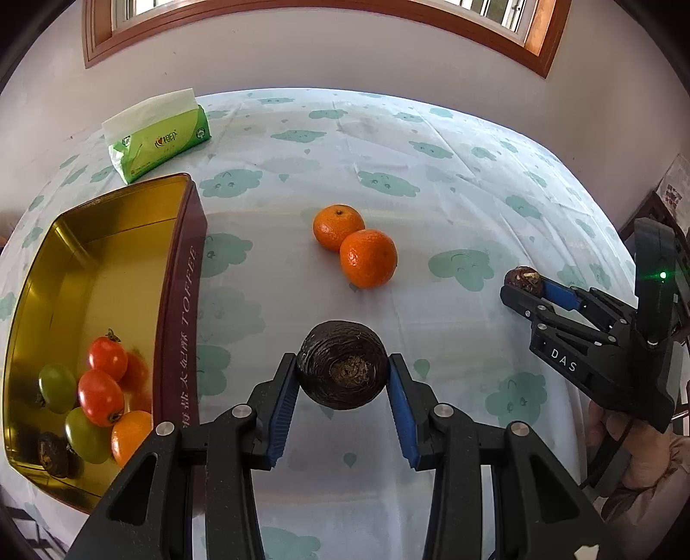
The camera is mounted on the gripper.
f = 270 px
- grip width for the dark brown round fruit near (343, 368): 3.7 centimetres
- the green tissue pack/the dark brown round fruit near (343, 368) farther from lens: the green tissue pack
